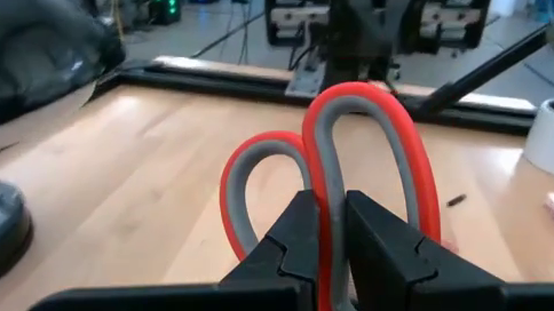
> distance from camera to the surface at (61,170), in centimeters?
I'd estimate 40.1 centimeters.
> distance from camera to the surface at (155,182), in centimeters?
I'd estimate 39.0 centimeters.
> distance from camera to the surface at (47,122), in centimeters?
I'd estimate 19.2 centimeters.
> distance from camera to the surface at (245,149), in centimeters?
I'd estimate 12.6 centimeters.
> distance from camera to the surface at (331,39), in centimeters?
I'd estimate 29.6 centimeters.
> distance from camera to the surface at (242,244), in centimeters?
I'd estimate 12.3 centimeters.
